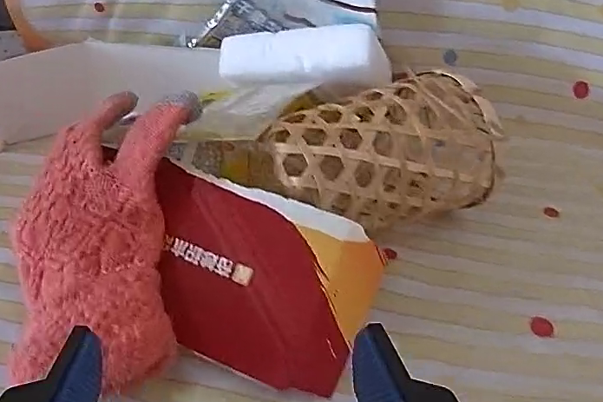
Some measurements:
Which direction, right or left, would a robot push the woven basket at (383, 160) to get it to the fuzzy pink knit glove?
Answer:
Left
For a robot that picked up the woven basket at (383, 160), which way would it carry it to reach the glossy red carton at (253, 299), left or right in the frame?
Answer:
Left
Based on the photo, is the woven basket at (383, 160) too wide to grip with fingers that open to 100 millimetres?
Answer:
Nope
